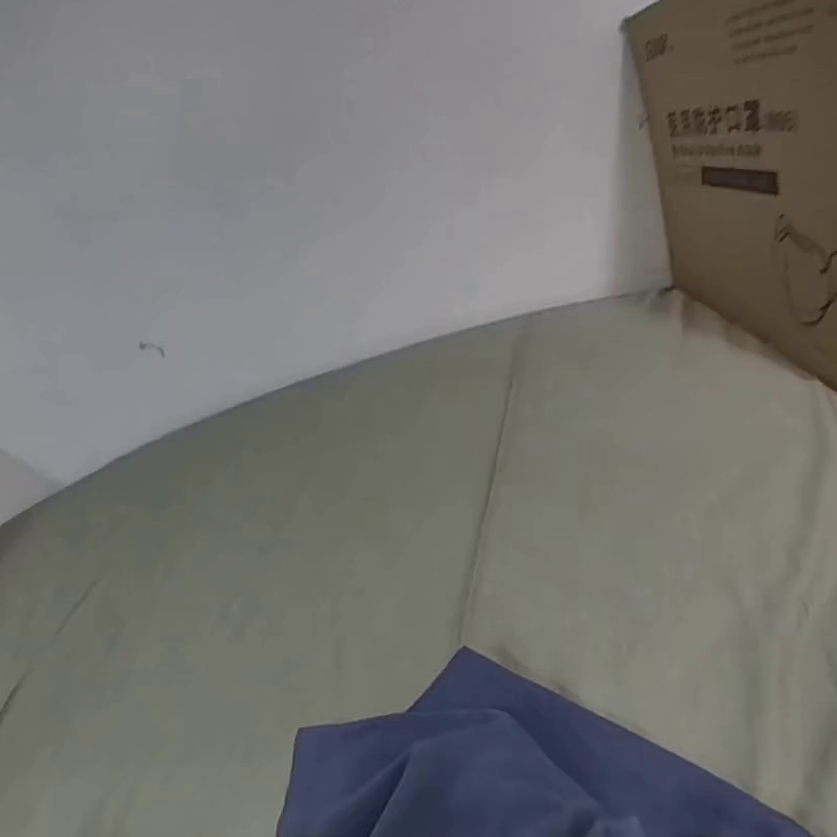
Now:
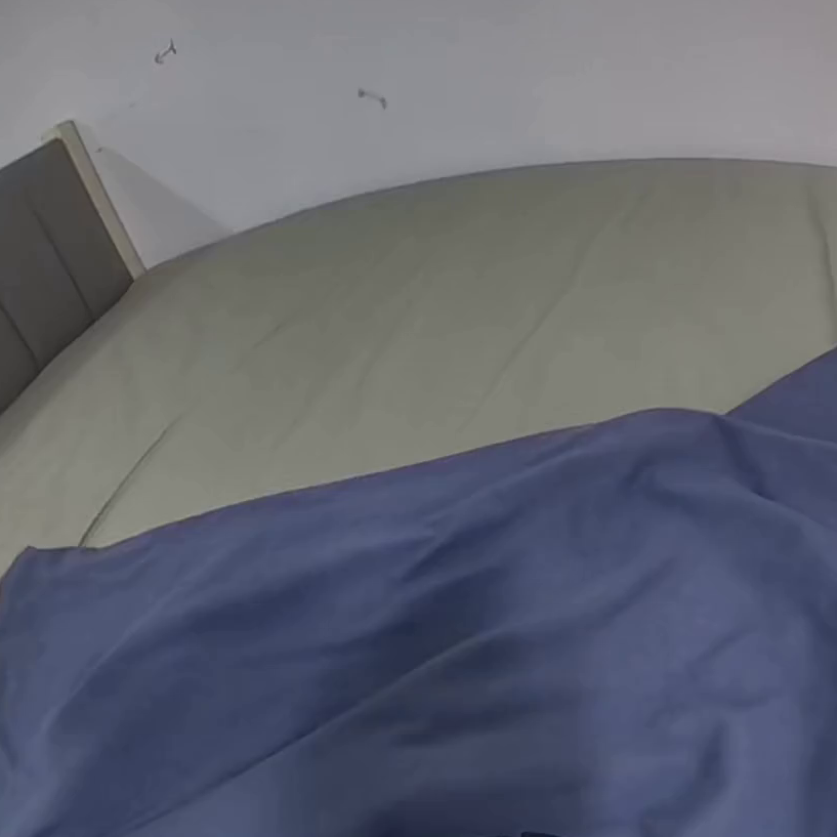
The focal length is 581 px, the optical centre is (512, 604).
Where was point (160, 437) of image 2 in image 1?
[8, 703]
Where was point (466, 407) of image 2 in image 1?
[198, 654]
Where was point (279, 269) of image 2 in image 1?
[92, 530]
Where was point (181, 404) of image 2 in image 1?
[21, 671]
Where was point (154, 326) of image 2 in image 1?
[2, 592]
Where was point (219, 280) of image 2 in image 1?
[50, 542]
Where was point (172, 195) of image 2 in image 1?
[9, 455]
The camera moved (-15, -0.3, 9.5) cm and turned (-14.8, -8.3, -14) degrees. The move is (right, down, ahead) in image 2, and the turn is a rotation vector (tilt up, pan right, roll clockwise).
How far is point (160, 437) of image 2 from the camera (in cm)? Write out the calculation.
Match in image 1: (8, 703)
Lens distortion: too large to triangulate
Estimated depth ≈ 42.0 cm
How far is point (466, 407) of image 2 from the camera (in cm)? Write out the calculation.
Match in image 1: (198, 654)
Lens distortion: too large to triangulate
Estimated depth ≈ 35.1 cm
